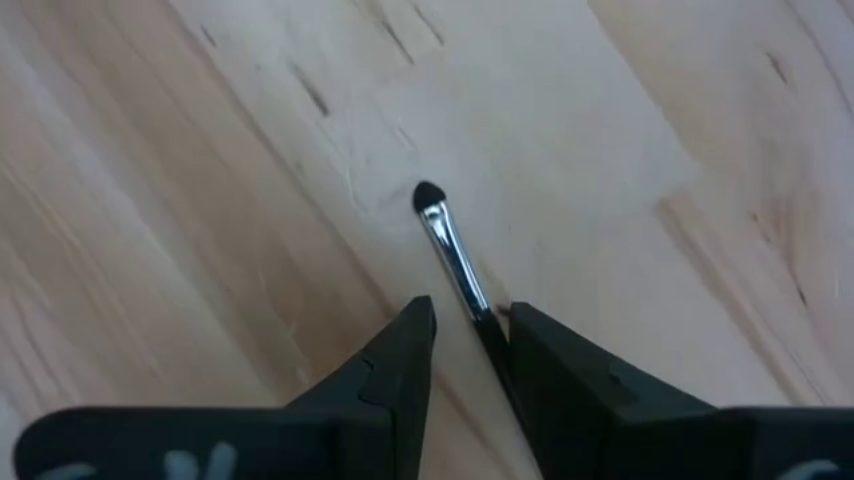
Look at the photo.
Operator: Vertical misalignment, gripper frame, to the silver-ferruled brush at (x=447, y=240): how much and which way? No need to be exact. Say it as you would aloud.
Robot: up twenty millimetres
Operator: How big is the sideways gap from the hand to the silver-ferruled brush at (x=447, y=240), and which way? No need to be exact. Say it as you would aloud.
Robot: left six millimetres
